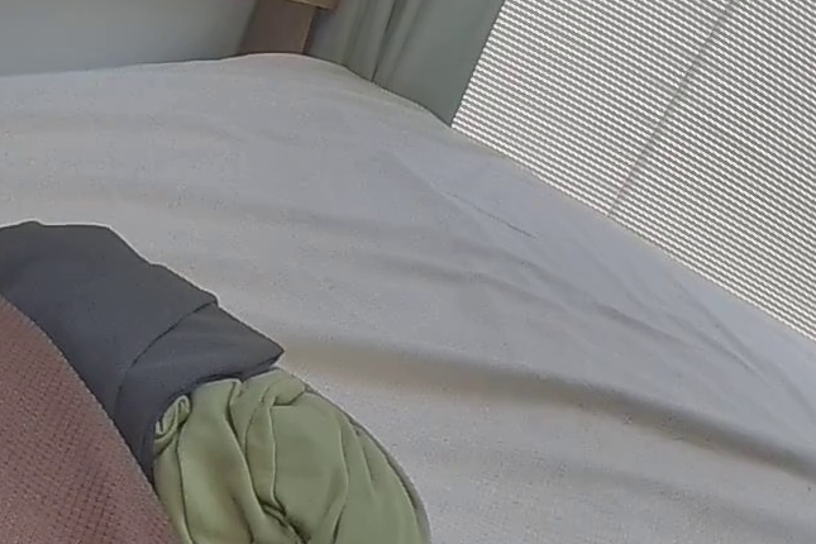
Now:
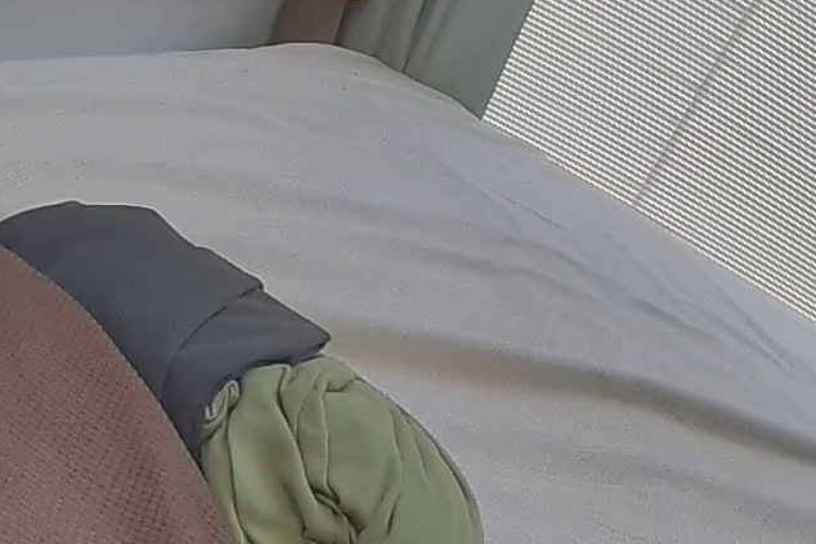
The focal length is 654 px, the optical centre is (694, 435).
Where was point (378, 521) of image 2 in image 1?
[324, 532]
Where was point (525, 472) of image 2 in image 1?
[480, 480]
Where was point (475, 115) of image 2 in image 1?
[443, 123]
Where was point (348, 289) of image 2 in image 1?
[306, 301]
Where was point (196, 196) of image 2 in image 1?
[158, 212]
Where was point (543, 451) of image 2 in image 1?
[499, 458]
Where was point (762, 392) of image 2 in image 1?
[727, 396]
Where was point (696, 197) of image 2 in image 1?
[666, 202]
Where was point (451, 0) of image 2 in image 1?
[418, 8]
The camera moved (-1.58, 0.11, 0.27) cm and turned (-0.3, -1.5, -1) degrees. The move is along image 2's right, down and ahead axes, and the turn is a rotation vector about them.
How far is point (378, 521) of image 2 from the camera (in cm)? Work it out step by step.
Match in image 1: (324, 532)
Lens distortion: too large to triangulate
Depth ≈ 20.3 cm
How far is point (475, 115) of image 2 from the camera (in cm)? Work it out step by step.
Match in image 1: (443, 123)
Lens distortion: too large to triangulate
Depth ≈ 96.4 cm
